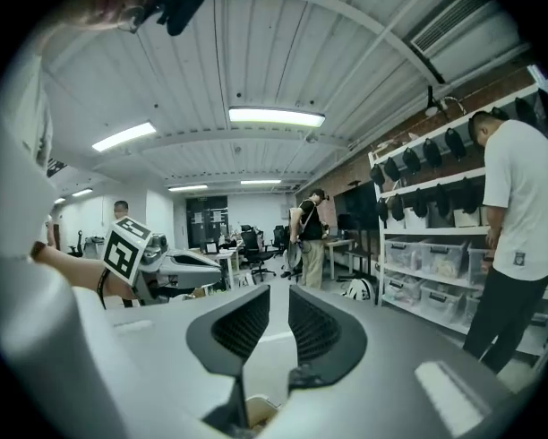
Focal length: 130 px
(1) In this photo, does pixel <377, 183> lie less than 2 m from the point the shot was taken from?
Solution: yes
(2) Tell me the distance from the camera to pixel <304, 228>. Answer in meters.
Solution: 1.84
(3) Check whether the distance from the camera to pixel <180, 125> is below 0.7 m.
Solution: no
